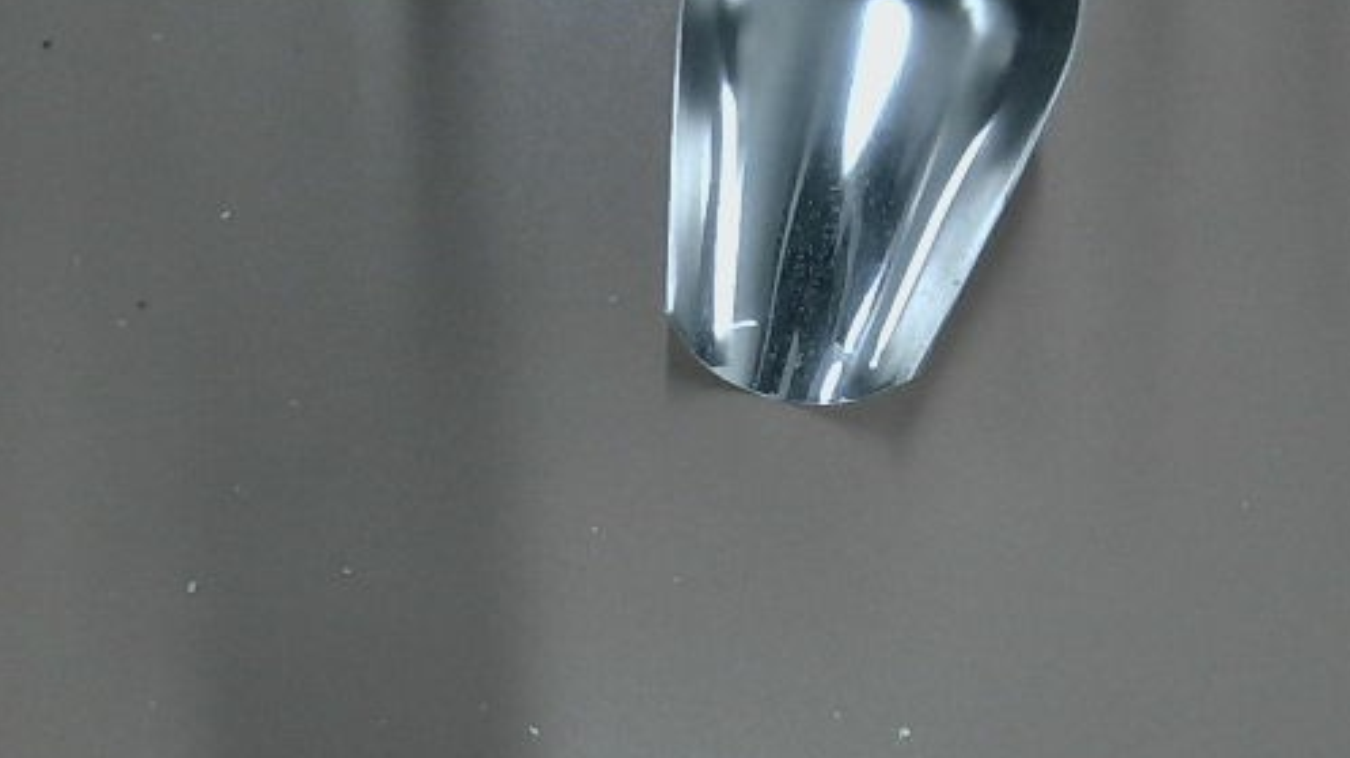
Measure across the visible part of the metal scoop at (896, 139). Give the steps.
Real span ≈ 9.3 cm
Endpoints: (673, 130), (1039, 145)
Span in the image = √((1039 − 673)² + (145 − 130)²) = 366 px
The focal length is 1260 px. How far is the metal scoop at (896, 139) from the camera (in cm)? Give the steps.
Depth = focal length × real span ÷ span in the image = 1260 × 9.3 ÷ 366 = 32.0 cm
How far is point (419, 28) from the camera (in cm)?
34.4
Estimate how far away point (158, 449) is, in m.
0.35
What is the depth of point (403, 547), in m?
0.35
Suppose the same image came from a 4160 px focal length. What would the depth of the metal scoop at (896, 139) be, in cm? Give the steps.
Depth = focal length × real span ÷ span in the image = 4160 × 9.3 ÷ 366 = 105.7 cm
